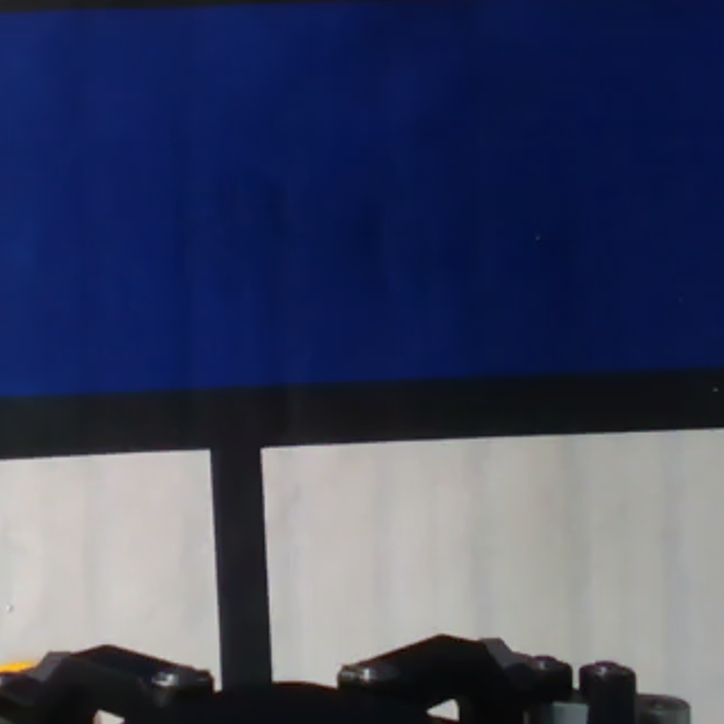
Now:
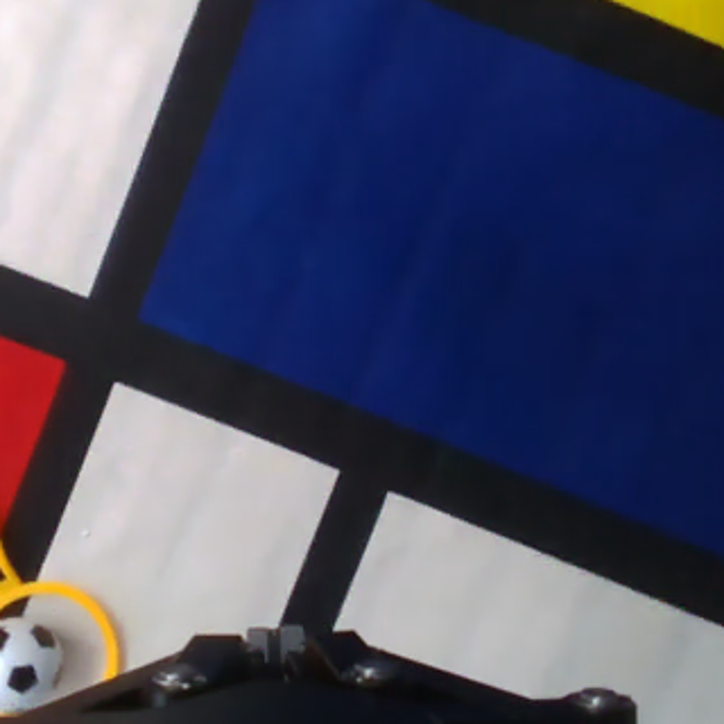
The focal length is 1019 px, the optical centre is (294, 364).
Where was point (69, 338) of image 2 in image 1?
out of view
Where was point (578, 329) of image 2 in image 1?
[360, 231]
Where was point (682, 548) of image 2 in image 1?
[538, 381]
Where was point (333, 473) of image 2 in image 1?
[205, 454]
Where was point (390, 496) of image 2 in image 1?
[264, 452]
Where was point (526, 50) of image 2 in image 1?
[204, 12]
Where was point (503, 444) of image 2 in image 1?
[341, 361]
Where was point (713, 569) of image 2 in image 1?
[574, 387]
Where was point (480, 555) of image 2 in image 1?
[366, 467]
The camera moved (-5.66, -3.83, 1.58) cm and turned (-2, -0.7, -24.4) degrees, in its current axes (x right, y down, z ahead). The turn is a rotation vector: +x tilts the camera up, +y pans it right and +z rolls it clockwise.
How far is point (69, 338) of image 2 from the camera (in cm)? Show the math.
In image 1: out of view, so can't triangulate
Estimated depth ≈ 40.8 cm
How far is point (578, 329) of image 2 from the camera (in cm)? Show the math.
In image 1: (360, 231)
Lens distortion: small
Corrected for the turn = (360, 231) rotated by (2, 0.7, 24.4) degrees = (429, 238)
Disparity in x = 429 - 578 = -149 px
Pixels from centre = 429 - 294 = 135 px
Depth = (focal length · move right - pixels from centre · move ahead) / disparity = (1019 · (-5.66) - 135 · 1.58) / (-149) = (-5767.54 - 213.3) / (-149) = -5980.84 / (-149) = 40.1 cm
